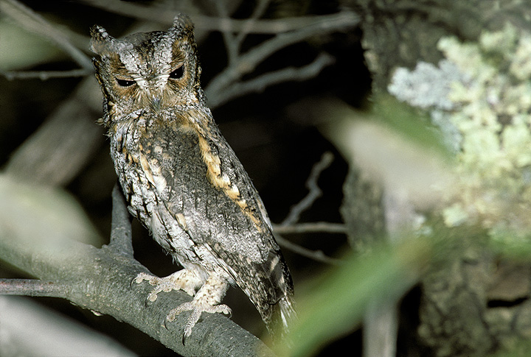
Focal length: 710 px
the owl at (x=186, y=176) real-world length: 0.160 meters.
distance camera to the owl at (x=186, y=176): 0.317 meters.
